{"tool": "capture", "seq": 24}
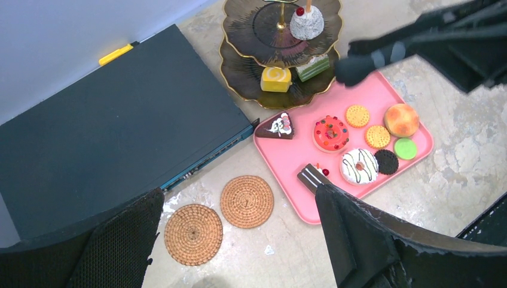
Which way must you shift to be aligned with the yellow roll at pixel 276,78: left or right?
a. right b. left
a. right
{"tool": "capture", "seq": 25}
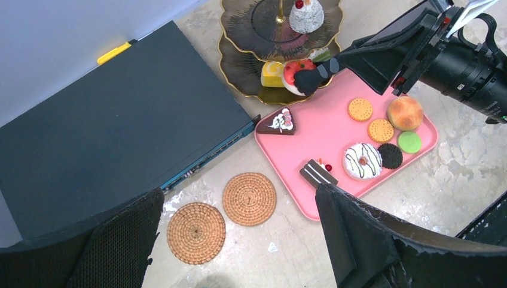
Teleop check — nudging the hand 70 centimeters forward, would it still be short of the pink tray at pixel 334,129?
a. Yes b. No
b. No
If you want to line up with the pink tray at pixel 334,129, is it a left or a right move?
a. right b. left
a. right
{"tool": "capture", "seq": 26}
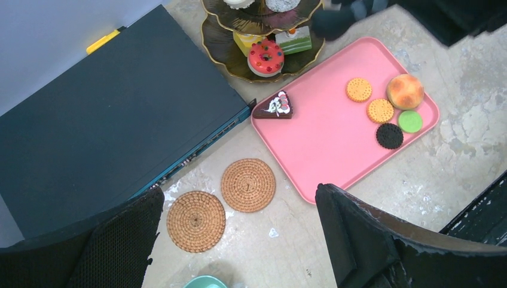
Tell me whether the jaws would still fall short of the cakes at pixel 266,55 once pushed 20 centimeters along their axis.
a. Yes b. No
a. Yes
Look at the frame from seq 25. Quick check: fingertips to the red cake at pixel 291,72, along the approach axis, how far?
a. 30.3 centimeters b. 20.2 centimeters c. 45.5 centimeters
a. 30.3 centimeters
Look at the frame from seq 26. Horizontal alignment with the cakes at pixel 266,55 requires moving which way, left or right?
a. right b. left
a. right
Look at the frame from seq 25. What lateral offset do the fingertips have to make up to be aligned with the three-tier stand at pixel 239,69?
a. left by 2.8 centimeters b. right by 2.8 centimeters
a. left by 2.8 centimeters
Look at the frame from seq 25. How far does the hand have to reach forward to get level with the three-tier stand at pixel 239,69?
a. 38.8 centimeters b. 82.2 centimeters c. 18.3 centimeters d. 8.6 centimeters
a. 38.8 centimeters
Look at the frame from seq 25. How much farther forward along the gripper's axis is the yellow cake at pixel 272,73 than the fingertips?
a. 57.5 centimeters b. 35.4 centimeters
b. 35.4 centimeters
